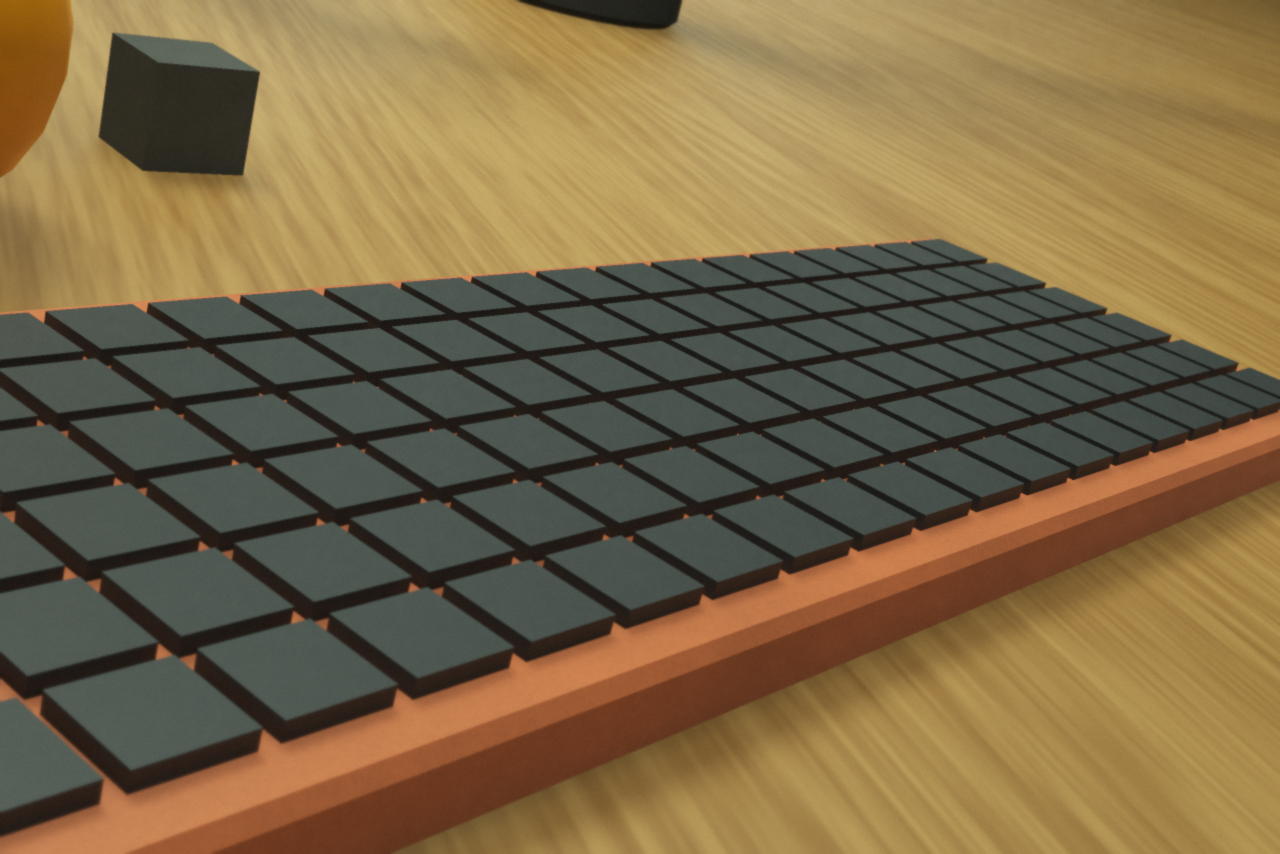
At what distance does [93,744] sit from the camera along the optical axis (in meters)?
0.170

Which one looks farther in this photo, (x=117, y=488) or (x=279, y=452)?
(x=279, y=452)

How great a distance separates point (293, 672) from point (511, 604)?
0.117ft

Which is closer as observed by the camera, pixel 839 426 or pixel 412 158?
pixel 839 426

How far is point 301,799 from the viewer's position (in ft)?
0.574

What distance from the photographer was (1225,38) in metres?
1.937

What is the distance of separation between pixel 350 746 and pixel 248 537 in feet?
0.149

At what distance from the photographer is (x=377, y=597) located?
0.214 metres

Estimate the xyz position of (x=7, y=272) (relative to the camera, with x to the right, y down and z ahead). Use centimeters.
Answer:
(-12.3, -3.0, 33.0)

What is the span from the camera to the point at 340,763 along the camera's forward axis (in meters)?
0.181

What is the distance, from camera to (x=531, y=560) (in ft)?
0.756

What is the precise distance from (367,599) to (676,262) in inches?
7.57

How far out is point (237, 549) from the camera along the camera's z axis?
0.703 feet

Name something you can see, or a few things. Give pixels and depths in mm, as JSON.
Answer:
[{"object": "keyboard", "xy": [536, 520], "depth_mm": 243}]

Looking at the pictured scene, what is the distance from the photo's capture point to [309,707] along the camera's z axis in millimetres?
184

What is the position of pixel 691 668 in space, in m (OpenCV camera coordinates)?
(0.007, 0.032, 0.224)

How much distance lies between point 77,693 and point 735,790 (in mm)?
86
